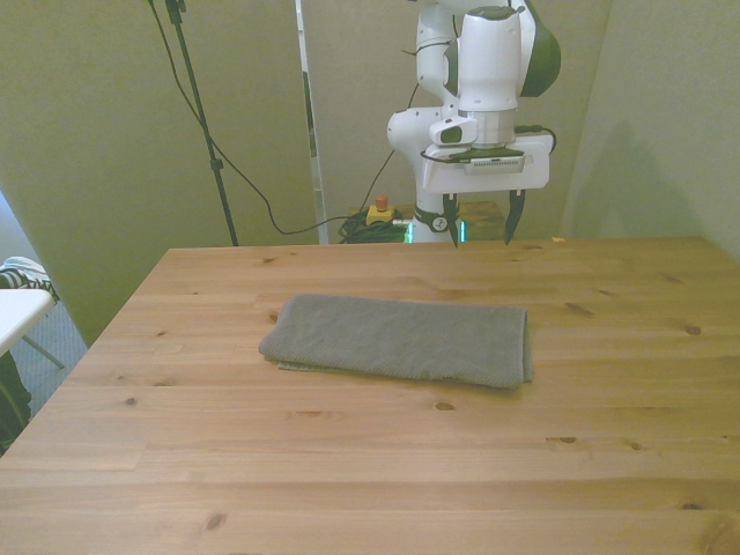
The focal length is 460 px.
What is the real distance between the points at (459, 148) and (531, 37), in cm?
20.4
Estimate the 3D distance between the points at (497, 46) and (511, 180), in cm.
19.7
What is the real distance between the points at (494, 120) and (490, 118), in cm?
0.6
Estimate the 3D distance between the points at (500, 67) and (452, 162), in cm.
14.6
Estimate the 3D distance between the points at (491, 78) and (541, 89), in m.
0.142
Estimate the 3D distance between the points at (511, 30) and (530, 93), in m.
0.145
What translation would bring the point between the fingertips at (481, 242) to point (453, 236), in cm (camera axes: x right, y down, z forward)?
-5.1, -0.9, -1.6
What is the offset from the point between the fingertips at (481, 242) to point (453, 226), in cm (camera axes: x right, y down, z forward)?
-5.2, -2.5, -2.5
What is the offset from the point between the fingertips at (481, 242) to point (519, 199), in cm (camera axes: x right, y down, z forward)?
5.0, -6.5, -4.8
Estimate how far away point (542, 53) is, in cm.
68.5
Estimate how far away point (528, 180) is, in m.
0.714
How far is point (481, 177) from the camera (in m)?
0.712
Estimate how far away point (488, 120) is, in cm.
64.9
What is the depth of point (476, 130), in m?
0.658
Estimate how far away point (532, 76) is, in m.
0.699
